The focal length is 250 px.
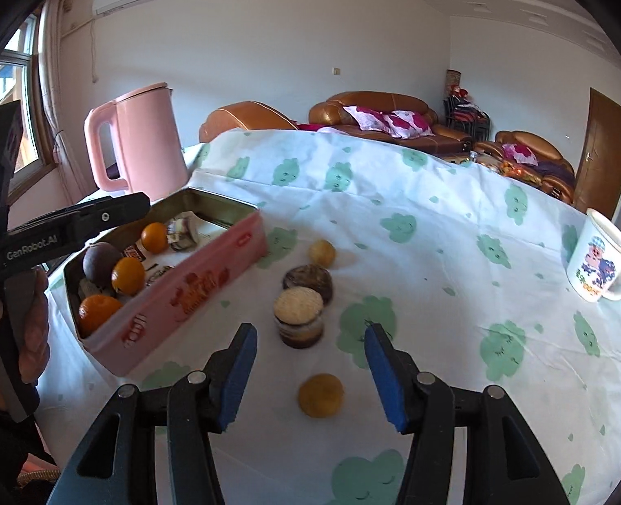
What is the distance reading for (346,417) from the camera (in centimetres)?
12.6

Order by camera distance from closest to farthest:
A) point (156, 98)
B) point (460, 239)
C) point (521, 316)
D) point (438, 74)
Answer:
point (521, 316) < point (460, 239) < point (156, 98) < point (438, 74)

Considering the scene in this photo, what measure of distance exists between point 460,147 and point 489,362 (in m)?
3.392

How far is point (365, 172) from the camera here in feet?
1.204

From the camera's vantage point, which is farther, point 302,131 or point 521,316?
point 302,131

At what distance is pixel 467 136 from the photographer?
2727mm

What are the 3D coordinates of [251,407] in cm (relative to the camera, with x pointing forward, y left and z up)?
(13.1, 3.7, -9.6)

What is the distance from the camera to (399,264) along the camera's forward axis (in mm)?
234

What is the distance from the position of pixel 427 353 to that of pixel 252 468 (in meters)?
0.140

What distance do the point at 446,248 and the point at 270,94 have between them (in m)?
2.573

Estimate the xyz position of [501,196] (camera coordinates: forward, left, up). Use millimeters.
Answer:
(285, -283, 88)

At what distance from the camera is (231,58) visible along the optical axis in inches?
69.53

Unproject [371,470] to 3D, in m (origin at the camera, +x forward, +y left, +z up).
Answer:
(0.097, -0.035, -0.122)

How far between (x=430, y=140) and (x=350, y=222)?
109.72 inches

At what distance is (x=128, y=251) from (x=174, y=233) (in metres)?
0.082

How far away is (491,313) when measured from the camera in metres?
0.175

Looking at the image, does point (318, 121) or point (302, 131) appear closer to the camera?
point (302, 131)

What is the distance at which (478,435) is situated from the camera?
0.047m

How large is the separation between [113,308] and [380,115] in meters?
2.783

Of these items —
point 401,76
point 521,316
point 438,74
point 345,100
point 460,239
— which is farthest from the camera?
point 438,74

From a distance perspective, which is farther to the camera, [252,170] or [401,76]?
[401,76]

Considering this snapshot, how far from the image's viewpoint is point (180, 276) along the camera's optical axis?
0.172 meters

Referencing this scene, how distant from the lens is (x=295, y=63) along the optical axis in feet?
6.849
